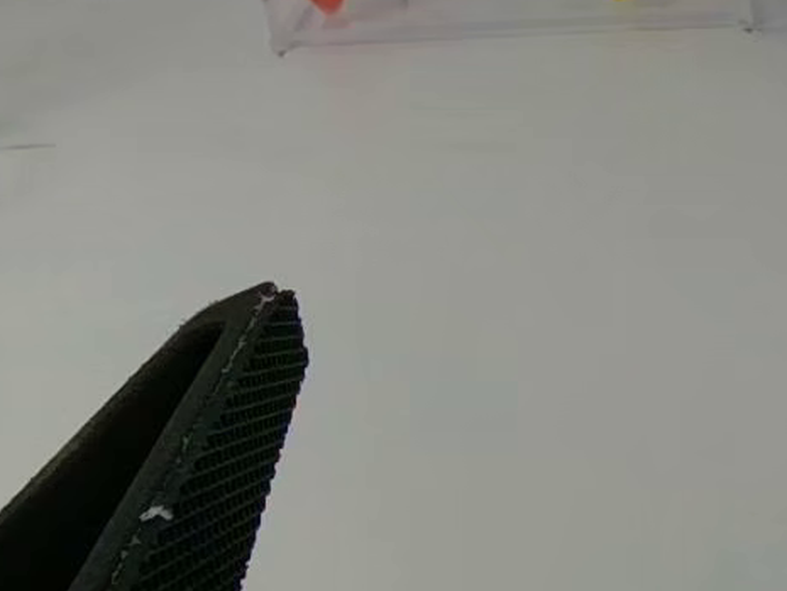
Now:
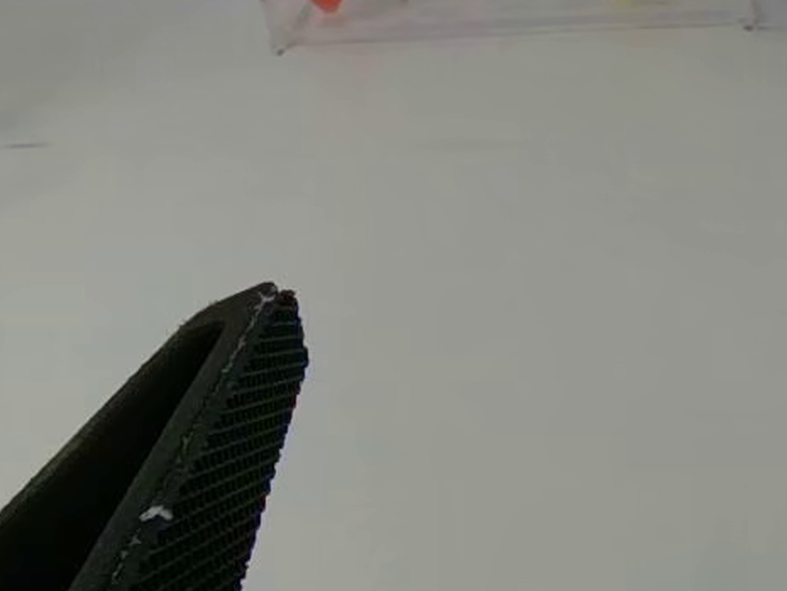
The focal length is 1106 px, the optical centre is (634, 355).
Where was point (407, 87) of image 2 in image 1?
[407, 88]
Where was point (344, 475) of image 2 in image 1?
[345, 473]
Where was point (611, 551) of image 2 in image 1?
[611, 549]
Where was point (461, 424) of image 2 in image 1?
[461, 423]
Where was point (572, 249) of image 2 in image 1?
[573, 250]
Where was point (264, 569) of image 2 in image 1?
[266, 568]
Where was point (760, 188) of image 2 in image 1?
[760, 189]
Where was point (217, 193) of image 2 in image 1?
[219, 194]
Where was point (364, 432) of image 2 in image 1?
[365, 431]
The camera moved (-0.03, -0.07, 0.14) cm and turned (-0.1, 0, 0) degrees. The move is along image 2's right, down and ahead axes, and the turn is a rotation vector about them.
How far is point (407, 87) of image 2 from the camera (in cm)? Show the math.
Match in image 1: (407, 88)
Lens distortion: small
Corrected for the turn = (407, 88) rotated by (0.1, 0, 0) degrees = (407, 86)
Parallax in y = 86 - 87 = -1 px, too small to triangulate
Estimated depth ~ 50.2 cm
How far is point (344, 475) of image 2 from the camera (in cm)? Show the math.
Match in image 1: (345, 473)
Lens distortion: small
Corrected for the turn = (345, 473) rotated by (0.1, 0, 0) degrees = (345, 471)
Parallax in y = 471 - 475 = -4 px, too small to triangulate
Estimated depth ~ 30.9 cm
